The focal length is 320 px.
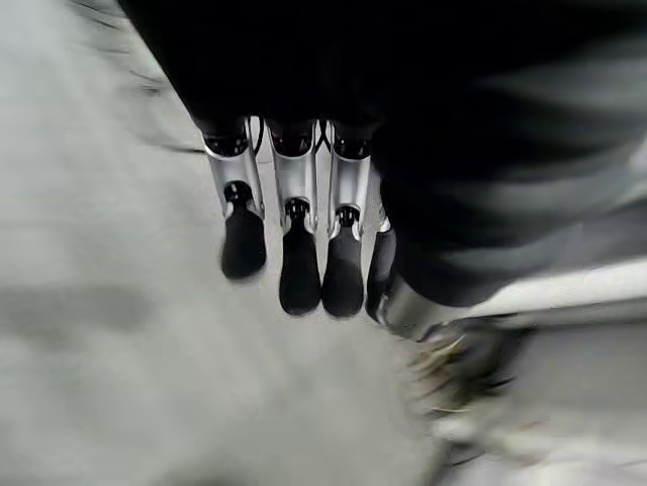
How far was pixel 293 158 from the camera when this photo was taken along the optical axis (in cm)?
13.0

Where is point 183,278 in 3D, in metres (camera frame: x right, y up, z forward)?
(-0.288, -0.031, 0.626)

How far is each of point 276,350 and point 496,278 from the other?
723mm

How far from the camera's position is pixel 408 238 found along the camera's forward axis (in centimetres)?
7.5

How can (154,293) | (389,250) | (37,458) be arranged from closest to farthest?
(389,250) < (37,458) < (154,293)

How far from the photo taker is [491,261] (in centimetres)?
6.9

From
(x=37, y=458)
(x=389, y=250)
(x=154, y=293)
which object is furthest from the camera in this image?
(x=154, y=293)

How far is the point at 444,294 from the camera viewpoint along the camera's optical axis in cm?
8.3

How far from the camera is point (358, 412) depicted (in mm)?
891

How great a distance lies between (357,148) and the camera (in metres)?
0.115

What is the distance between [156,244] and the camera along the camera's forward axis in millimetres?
604

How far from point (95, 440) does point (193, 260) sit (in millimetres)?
331

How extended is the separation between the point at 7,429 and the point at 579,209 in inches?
25.10

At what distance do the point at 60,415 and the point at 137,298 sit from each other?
19.7 centimetres

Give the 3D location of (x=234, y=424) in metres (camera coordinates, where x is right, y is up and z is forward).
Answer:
(-0.191, -0.325, 0.640)

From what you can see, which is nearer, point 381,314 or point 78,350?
point 381,314

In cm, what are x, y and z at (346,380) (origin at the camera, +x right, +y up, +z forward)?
(4.9, -32.8, 88.6)

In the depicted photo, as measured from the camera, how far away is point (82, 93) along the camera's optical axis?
0.581 metres

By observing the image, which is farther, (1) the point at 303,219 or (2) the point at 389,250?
(1) the point at 303,219

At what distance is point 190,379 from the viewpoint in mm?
597

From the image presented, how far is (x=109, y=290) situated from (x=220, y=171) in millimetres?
530

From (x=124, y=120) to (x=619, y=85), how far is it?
0.775 meters

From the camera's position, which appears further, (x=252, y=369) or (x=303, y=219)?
(x=252, y=369)
